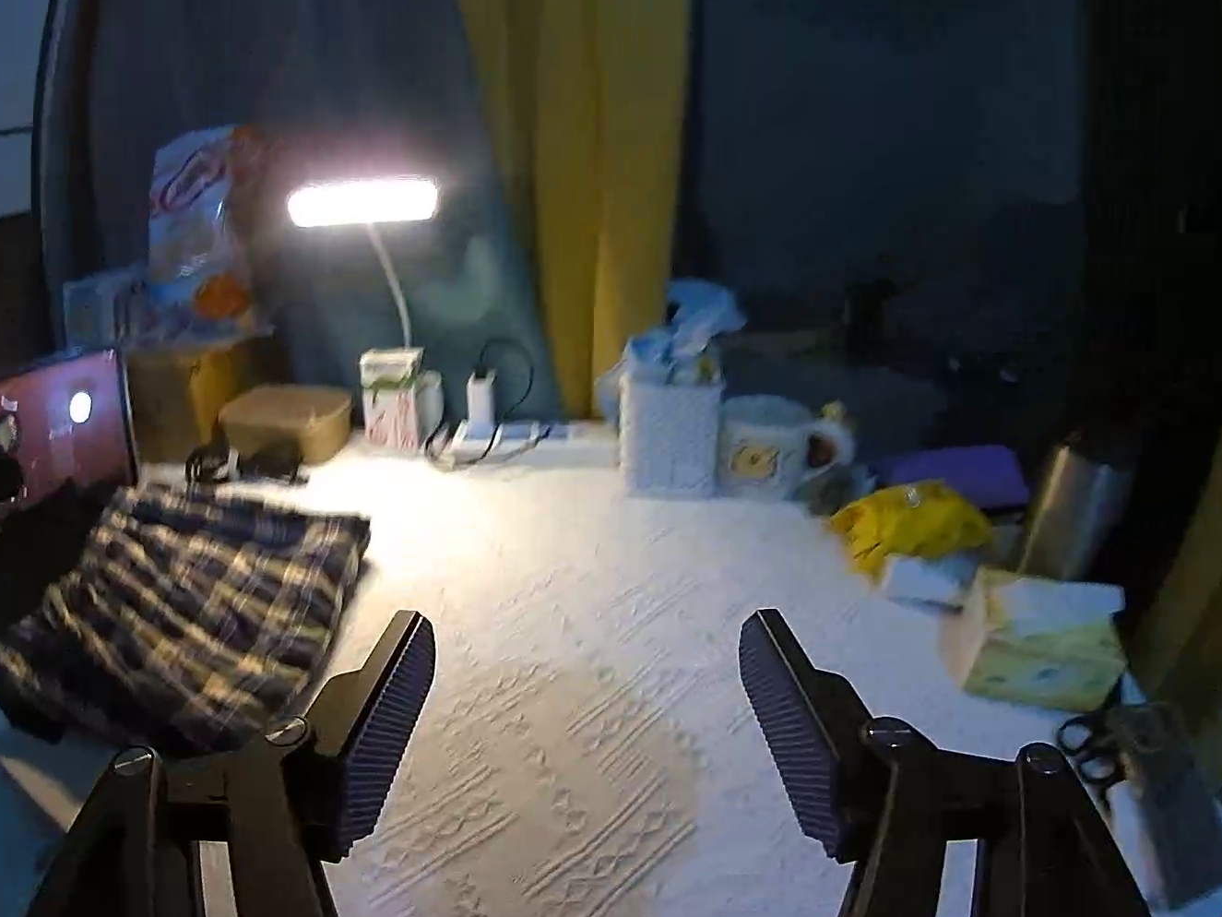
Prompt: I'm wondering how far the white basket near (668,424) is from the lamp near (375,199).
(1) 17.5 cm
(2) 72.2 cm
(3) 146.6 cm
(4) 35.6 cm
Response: (4) 35.6 cm

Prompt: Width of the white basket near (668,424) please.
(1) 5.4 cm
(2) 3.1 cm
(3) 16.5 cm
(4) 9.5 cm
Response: (4) 9.5 cm

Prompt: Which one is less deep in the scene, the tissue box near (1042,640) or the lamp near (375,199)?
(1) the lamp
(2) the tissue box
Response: (2) the tissue box

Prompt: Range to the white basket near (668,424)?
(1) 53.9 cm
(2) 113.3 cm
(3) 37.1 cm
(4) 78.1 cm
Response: (1) 53.9 cm

